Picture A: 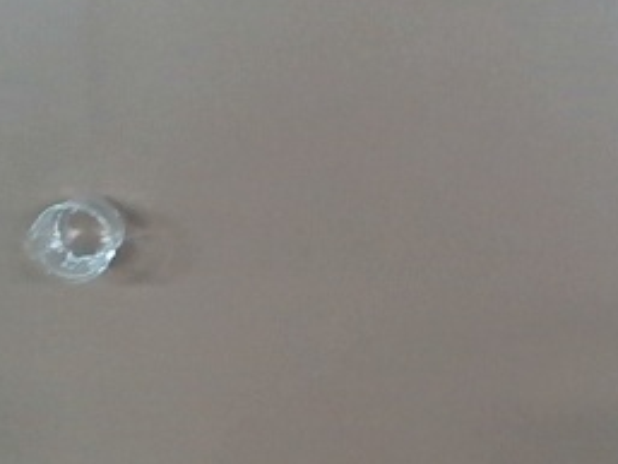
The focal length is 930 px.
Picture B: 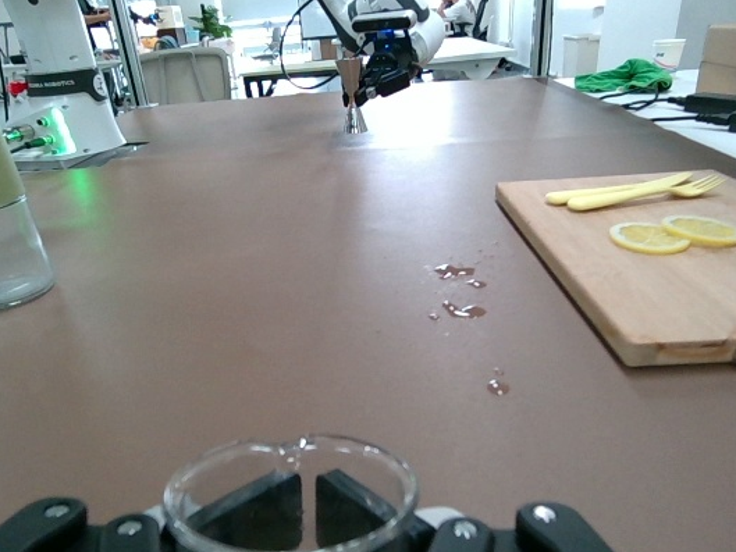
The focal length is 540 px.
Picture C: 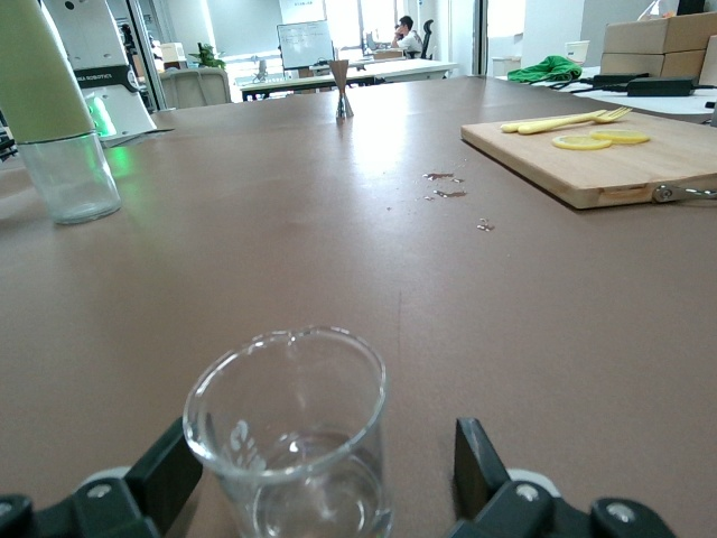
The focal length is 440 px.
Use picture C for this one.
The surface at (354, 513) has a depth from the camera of 13.1 cm.
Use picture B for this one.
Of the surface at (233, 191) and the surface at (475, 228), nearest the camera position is the surface at (475, 228).
